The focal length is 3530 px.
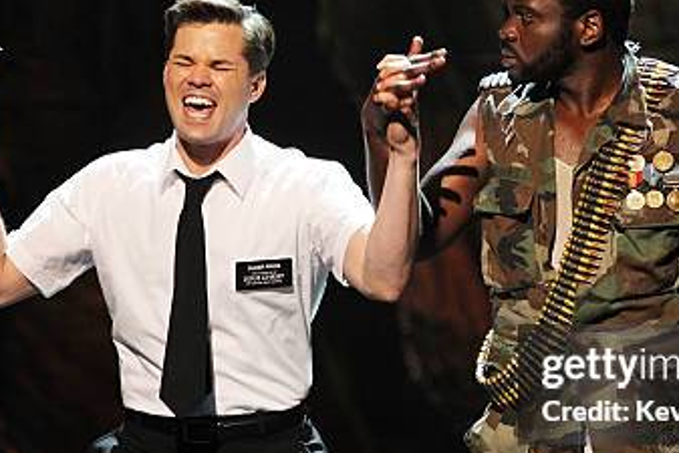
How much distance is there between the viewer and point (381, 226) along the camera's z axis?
734cm

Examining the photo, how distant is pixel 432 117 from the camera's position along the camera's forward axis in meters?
9.76

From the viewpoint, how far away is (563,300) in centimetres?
765

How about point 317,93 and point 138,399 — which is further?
point 317,93

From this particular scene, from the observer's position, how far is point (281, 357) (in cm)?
783

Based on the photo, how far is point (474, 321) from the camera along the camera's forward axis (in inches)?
386

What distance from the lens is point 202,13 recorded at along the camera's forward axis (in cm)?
791

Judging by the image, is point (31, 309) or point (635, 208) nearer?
point (635, 208)

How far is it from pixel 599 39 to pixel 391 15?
197cm

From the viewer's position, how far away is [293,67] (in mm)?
9788

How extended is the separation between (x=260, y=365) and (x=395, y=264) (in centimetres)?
57

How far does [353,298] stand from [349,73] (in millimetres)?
657

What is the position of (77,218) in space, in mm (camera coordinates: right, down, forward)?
(-598, -18, 8076)

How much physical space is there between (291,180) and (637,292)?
844mm

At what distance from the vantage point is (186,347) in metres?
7.71

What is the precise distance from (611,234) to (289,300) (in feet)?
2.43

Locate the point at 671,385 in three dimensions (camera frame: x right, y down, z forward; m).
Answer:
(0.73, 0.35, 7.69)

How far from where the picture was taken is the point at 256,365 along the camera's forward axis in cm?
782

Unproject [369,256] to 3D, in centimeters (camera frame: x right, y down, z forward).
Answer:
(6, 6, 744)

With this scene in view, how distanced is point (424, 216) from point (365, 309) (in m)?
2.16
